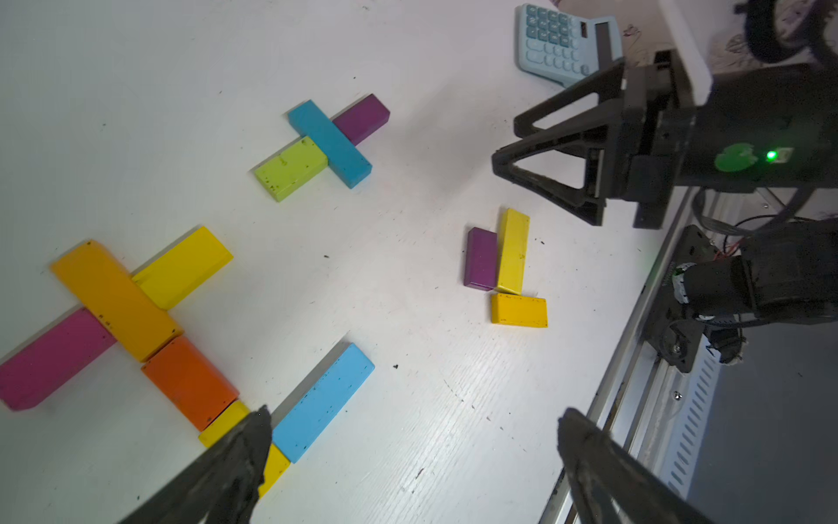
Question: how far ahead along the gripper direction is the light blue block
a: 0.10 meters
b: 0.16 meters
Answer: a

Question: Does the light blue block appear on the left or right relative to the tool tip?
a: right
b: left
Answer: b

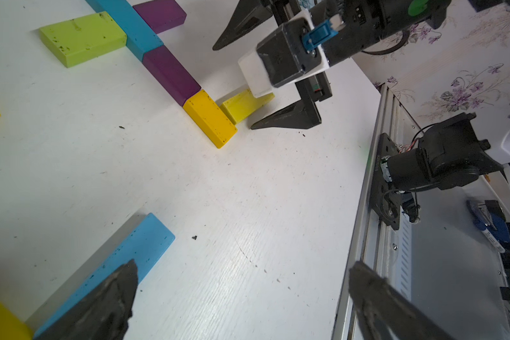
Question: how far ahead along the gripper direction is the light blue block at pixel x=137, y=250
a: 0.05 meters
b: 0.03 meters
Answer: a

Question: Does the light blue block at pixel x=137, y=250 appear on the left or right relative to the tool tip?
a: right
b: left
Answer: b

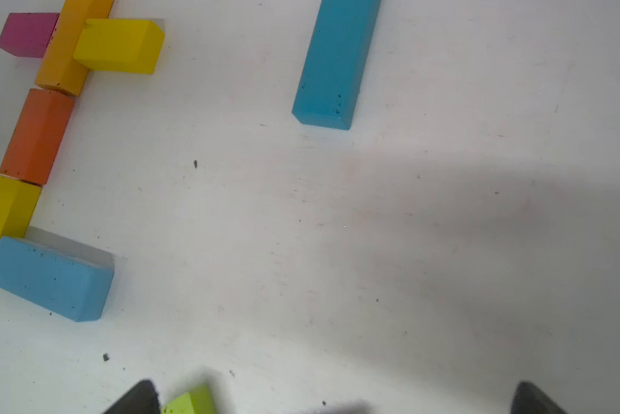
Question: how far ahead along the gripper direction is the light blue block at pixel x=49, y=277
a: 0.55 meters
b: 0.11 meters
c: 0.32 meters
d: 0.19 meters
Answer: b

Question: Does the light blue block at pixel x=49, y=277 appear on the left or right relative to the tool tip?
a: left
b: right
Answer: a

